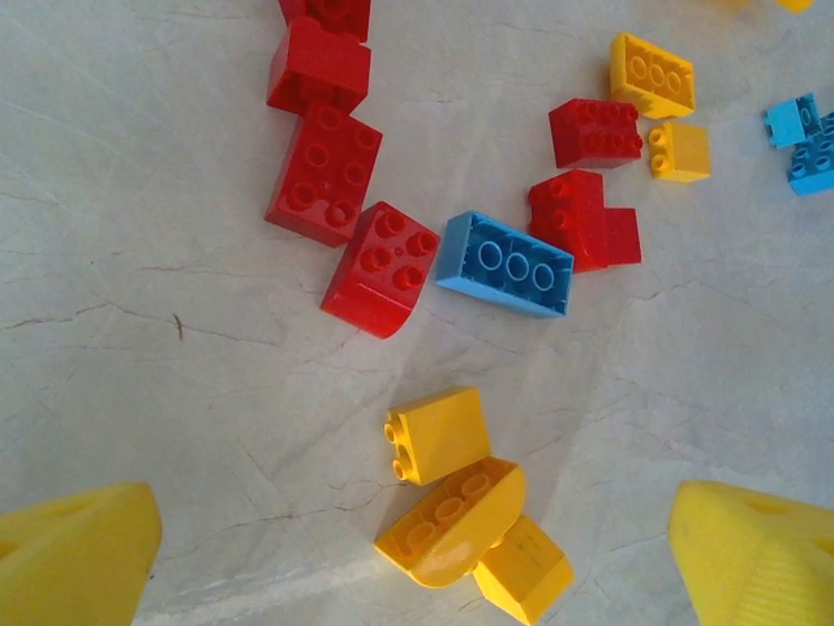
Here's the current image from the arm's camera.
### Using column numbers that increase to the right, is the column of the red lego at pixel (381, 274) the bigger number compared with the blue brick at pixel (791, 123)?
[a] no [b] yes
[a]

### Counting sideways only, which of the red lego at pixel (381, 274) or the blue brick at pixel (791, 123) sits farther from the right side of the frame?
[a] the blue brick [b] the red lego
[b]

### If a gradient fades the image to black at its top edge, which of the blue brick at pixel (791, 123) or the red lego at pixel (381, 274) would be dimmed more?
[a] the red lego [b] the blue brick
[b]

